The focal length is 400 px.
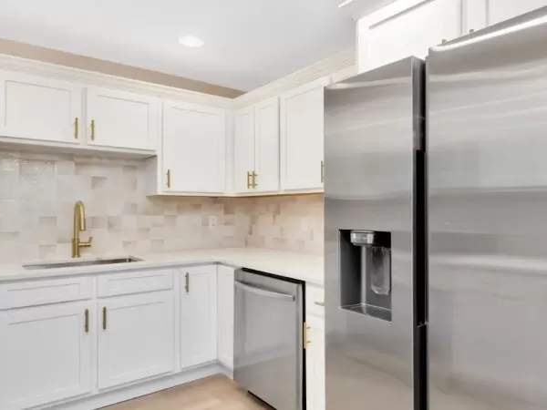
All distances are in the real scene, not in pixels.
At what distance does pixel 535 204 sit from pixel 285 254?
7.69ft

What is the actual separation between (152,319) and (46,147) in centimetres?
134

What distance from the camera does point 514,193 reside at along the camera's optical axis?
3.09 ft

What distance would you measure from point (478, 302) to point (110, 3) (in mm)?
2217

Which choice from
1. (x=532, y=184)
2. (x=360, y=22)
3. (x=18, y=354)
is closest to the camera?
(x=532, y=184)

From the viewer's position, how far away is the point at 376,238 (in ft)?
4.64

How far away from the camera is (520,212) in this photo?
93 cm

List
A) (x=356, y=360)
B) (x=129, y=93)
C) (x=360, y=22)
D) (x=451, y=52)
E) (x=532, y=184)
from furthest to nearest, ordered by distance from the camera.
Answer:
(x=129, y=93) → (x=360, y=22) → (x=356, y=360) → (x=451, y=52) → (x=532, y=184)

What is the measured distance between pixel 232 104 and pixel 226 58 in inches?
21.8

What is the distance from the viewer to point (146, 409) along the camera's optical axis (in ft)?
8.34

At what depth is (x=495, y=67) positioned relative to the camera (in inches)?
38.7

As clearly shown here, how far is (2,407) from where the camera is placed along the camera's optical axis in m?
2.28

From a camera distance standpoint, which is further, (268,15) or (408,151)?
(268,15)

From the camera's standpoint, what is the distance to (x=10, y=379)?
230cm

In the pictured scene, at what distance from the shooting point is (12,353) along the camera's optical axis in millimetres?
2307

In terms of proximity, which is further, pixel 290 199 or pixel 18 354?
pixel 290 199

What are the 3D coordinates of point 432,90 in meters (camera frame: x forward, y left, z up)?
(1.14, -0.46, 0.33)

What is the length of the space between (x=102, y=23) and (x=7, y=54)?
0.86 metres

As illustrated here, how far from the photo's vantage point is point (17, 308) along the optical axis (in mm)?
2322

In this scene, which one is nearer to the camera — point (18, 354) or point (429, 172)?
point (429, 172)

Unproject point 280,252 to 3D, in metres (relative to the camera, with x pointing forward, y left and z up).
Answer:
(3.29, -0.06, -0.39)

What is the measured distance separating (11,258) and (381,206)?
8.64 feet

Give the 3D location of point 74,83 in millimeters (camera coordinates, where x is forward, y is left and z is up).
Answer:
(2738, 1311, 805)
